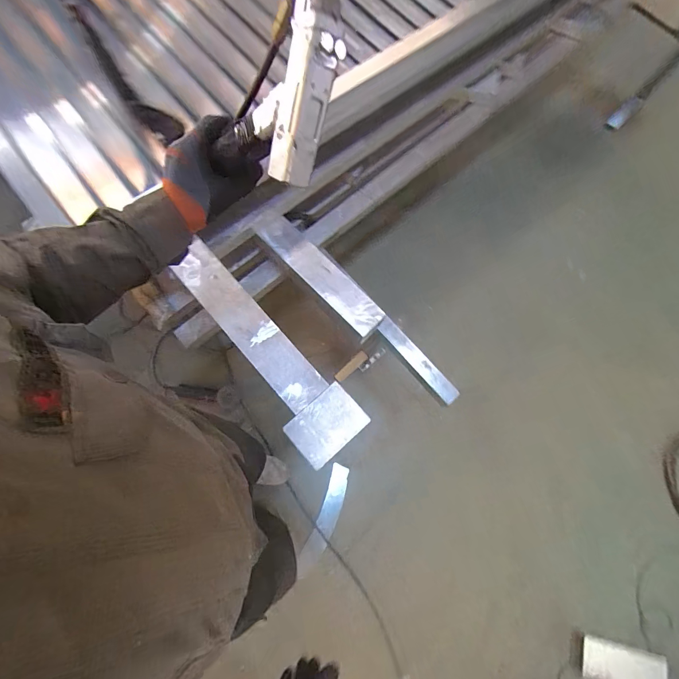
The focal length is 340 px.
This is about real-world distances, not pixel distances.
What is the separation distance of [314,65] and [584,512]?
1720 millimetres

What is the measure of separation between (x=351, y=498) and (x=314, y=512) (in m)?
0.157

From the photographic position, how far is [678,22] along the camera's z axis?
1.271 m

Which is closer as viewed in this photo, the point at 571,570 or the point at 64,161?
the point at 64,161

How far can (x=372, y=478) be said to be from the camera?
1394mm

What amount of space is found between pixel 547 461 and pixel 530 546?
1.113 feet

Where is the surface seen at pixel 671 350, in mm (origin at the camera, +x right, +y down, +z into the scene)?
(1439, 46, 1491)

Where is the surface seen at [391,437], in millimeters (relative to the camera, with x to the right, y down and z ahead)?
(214, 405, 1417)

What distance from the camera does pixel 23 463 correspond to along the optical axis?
0.640 feet

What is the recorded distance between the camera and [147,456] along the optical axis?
0.903 ft

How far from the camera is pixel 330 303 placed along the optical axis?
0.981 metres

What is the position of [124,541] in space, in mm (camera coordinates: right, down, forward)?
(-150, 140, 239)

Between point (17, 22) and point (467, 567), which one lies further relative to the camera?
point (467, 567)

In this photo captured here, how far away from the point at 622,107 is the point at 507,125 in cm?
72.9

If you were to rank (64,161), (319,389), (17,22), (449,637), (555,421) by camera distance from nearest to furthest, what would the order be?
(319,389)
(64,161)
(17,22)
(449,637)
(555,421)

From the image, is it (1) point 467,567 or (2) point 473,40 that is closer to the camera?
(2) point 473,40

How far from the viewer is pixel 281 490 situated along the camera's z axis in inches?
54.37

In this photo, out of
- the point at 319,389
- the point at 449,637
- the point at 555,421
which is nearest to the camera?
the point at 319,389

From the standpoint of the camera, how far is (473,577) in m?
1.331

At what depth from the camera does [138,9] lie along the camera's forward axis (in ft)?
3.356

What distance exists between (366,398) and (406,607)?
2.579 feet

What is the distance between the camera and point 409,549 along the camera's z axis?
1.314m
